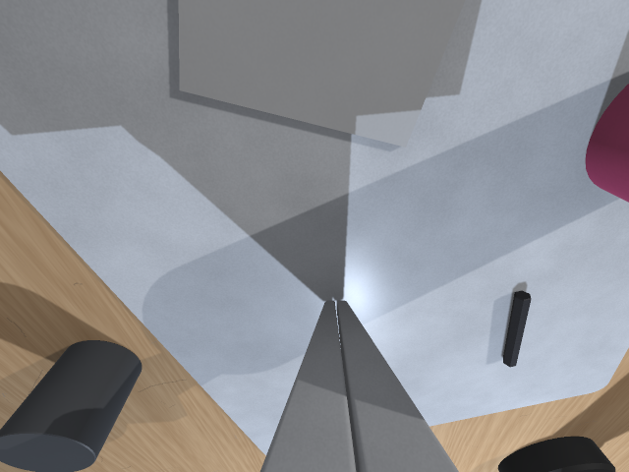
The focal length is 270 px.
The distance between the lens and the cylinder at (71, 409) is 11 cm.
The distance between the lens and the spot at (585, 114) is 9 cm.
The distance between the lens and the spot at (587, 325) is 15 cm.
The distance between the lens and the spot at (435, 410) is 19 cm.
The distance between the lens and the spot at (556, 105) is 9 cm.
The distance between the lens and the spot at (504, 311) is 14 cm.
